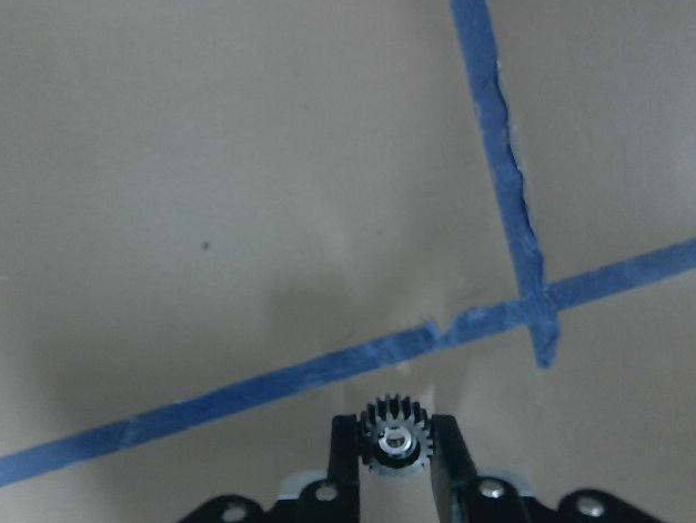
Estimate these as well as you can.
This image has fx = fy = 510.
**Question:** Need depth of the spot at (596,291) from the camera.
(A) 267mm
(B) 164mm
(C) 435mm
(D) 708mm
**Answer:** (B)

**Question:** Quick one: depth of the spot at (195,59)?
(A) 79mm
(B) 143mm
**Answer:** (B)

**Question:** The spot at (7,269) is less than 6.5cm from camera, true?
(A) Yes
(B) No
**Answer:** (B)

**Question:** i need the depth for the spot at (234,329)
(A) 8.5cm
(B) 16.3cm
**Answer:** (B)

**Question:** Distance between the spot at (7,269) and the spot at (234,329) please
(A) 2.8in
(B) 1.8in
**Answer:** (A)

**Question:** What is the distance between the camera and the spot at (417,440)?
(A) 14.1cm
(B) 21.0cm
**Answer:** (A)

